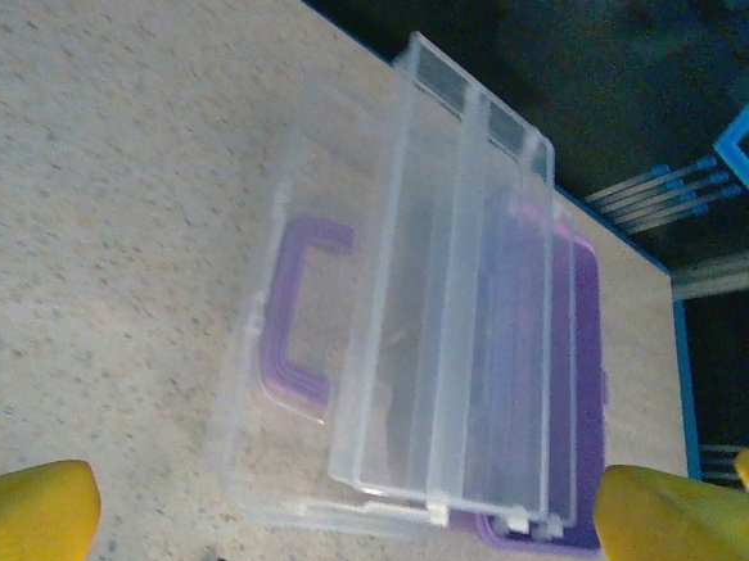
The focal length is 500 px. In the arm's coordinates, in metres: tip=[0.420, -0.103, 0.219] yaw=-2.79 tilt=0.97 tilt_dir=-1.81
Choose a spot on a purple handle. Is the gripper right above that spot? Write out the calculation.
Purple handle: pixel (281, 308)
Spot straight below the gripper: (92, 464)
Offset right in the image ≈ 0.102 m
Offset up in the image ≈ 0.098 m
Image right, in the arm's axes = (cos(yaw), sin(yaw)) = (cos(-2.79), sin(-2.79)) = (-0.939, -0.344)
Image up, in the arm's axes = (-sin(yaw), cos(yaw)) = (0.344, -0.939)
Move = offset right × image right + offset up × image up = 0.102 × (-0.939, -0.344) + 0.098 × (0.344, -0.939) = (-0.062, -0.127) m
Goal = tip + move = (0.420, -0.103) + (-0.062, -0.127) = (0.358, -0.230) m
Distance to move = √((-0.062)² + (-0.127)²) = 0.141 m
Lined up (within 0.02 m)? 0.141 ≥ 0.02, so no
